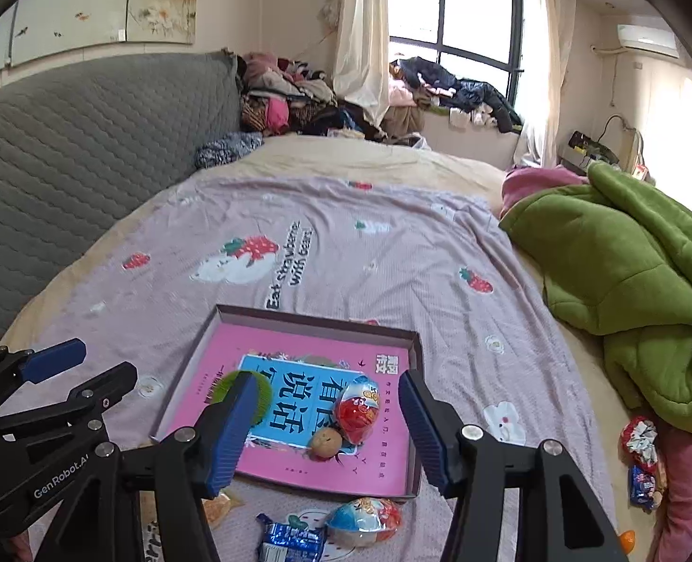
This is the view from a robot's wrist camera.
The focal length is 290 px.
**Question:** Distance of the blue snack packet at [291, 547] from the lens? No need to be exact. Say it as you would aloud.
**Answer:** Seventeen centimetres.

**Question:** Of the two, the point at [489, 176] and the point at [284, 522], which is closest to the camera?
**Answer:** The point at [284, 522].

